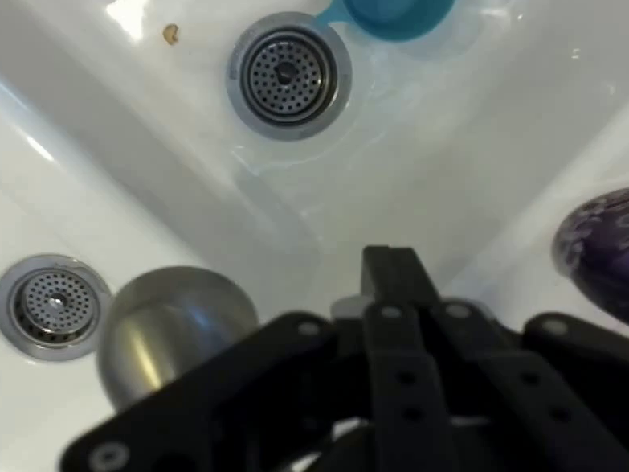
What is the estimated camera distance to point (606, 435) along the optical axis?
8.7cm

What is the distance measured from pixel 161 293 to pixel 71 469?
9.9cm

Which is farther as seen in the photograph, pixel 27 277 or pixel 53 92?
pixel 27 277

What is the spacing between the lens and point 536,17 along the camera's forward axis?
0.49 metres

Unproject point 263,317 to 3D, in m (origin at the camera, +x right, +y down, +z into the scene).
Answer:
(-0.038, 0.060, 0.433)

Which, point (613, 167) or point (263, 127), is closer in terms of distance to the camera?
point (613, 167)

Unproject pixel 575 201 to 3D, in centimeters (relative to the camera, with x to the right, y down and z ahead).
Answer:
(16.4, -2.2, 37.9)

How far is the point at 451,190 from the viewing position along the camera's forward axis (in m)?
0.48

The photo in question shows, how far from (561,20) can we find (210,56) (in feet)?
0.95

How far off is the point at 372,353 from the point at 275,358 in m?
0.02

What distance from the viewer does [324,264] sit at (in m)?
0.55

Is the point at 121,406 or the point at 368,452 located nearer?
the point at 368,452

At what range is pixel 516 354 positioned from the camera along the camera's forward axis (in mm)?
107

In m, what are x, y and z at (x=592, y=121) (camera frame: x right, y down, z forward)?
(0.180, -0.074, 0.390)

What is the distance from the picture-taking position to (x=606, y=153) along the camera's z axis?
0.37 metres

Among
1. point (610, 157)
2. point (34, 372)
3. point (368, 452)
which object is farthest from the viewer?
point (34, 372)

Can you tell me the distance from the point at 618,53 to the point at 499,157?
104 mm

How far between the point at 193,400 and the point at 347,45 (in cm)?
47.9

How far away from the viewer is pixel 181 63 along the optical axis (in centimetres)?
51.2

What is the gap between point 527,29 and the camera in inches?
19.68

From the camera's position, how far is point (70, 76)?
0.45 metres

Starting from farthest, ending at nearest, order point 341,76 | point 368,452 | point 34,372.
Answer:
point 34,372 > point 341,76 > point 368,452

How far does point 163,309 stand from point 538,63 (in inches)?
16.48
